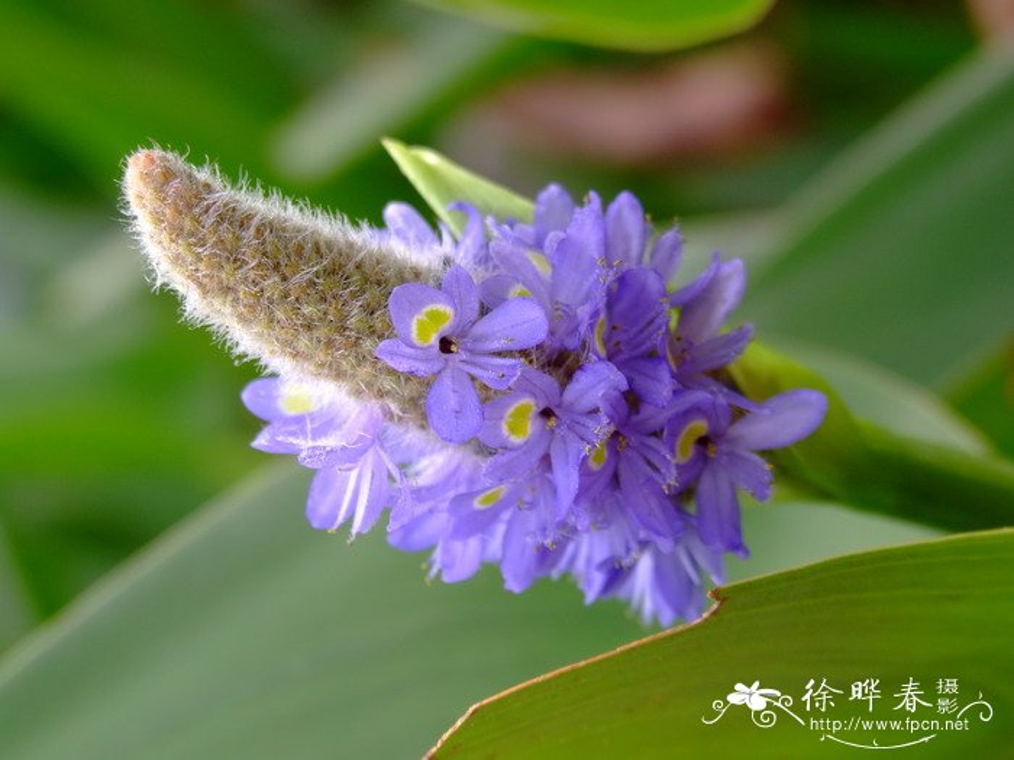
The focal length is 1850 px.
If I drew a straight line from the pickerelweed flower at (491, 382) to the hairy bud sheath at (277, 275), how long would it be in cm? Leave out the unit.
2.2
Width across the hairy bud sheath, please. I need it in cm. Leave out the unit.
1.4
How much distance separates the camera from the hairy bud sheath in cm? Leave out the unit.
16.7
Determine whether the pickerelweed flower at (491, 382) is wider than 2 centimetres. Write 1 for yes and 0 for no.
1
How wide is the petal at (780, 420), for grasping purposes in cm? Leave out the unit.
0.5
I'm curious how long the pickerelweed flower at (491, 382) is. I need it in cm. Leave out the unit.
6.6
